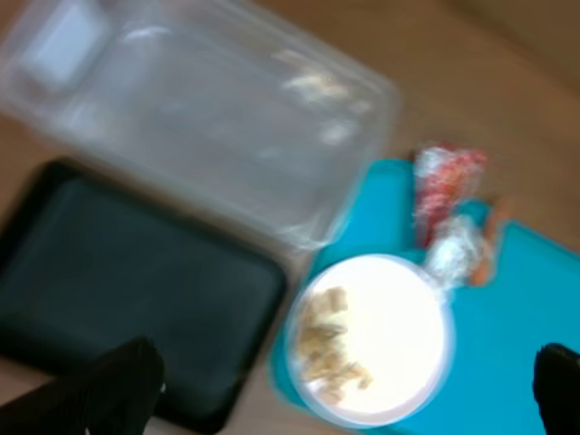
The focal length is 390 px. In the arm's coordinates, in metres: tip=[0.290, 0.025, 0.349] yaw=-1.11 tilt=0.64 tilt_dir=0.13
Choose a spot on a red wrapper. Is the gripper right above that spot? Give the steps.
Red wrapper: at (448, 163)
Where the gripper would land: (269, 293)
Error right in the image ≈ 0.204 m
Error up in the image ≈ 0.157 m
Image right, in the arm's axes = (cos(yaw), sin(yaw)) = (cos(-1.11), sin(-1.11)) = (0.445, -0.896)
Image up, in the arm's axes = (-sin(yaw), cos(yaw)) = (0.896, 0.445)
Move = error right · image right + error up · image up = 0.204 · (0.445, -0.896) + 0.157 · (0.896, 0.445) = (0.231, -0.113) m
New position = tip + move = (0.290, 0.025) + (0.231, -0.113) = (0.521, -0.088) m
Distance to move = √(0.231² + (-0.113)²) = 0.257 m
Lined up (within 0.02 m)? 0.257 ≥ 0.02, so no
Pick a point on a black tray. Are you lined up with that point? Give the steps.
Black tray: at (102, 271)
Where the gripper would land: (269, 293)
Error right in the image ≈ -0.171 m
Error up in the image ≈ 0.021 m
Image right, in the arm's axes = (cos(yaw), sin(yaw)) = (cos(-1.11), sin(-1.11)) = (0.445, -0.896)
Image up, in the arm's axes = (-sin(yaw), cos(yaw)) = (0.896, 0.445)
Move = error right · image right + error up · image up = -0.171 · (0.445, -0.896) + 0.021 · (0.896, 0.445) = (-0.057, 0.163) m
New position = tip + move = (0.290, 0.025) + (-0.057, 0.163) = (0.233, 0.188) m
Distance to move = √((-0.057)² + 0.163²) = 0.173 m
Lined up (within 0.02 m)? 0.173 ≥ 0.02, so no
